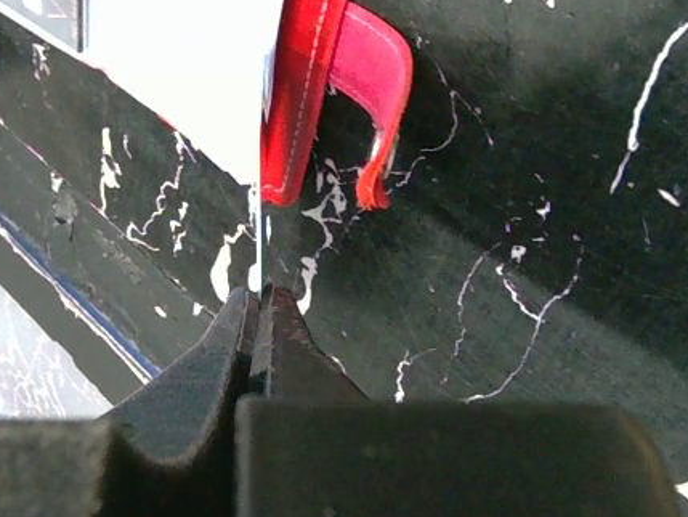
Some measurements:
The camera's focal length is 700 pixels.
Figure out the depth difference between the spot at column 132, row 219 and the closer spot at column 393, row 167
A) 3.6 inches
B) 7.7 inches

A) 3.6 inches

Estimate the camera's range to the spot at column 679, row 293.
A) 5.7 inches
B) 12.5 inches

A) 5.7 inches

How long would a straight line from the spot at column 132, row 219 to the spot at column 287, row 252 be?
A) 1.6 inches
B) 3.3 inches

B) 3.3 inches

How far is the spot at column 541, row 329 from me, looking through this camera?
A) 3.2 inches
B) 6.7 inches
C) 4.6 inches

B) 6.7 inches

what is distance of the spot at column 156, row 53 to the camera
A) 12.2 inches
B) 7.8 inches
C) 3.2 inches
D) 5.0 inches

B) 7.8 inches

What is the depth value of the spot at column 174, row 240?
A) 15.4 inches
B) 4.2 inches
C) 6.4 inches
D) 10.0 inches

D) 10.0 inches

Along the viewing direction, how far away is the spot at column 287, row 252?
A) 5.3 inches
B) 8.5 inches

B) 8.5 inches

